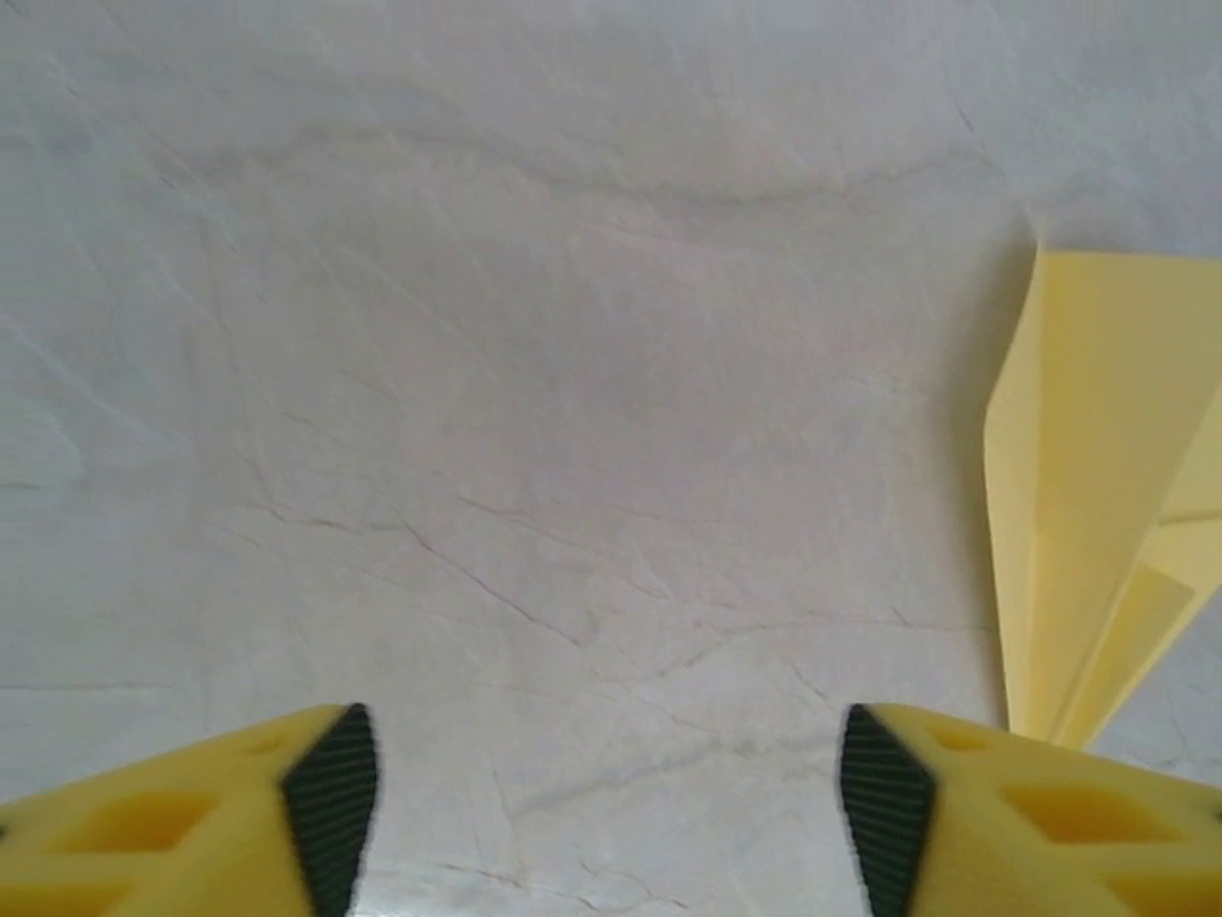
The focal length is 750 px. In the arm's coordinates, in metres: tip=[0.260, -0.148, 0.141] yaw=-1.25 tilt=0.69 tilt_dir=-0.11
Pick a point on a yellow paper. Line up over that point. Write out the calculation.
Yellow paper: pixel (1104, 409)
Going straight down, the gripper lands at: (457, 654)
Offset right in the picture: about 0.222 m
Offset up in the picture: about 0.079 m
Picture right, in the arm's axes = (cos(yaw), sin(yaw)) = (cos(-1.25), sin(-1.25)) = (0.315, -0.949)
Picture up, in the arm's axes = (-sin(yaw), cos(yaw)) = (0.949, 0.315)
Move = offset right * picture right + offset up * picture up = 0.222 * (0.315, -0.949) + 0.079 * (0.949, 0.315) = (0.145, -0.186) m
Target = tip + move = (0.260, -0.148) + (0.145, -0.186) = (0.405, -0.334) m
Length of the move = sqrt(0.145^2 + (-0.186)^2) = 0.236 m
Lined up before the move (within 0.02 m)? 0.236 >= 0.02, so no
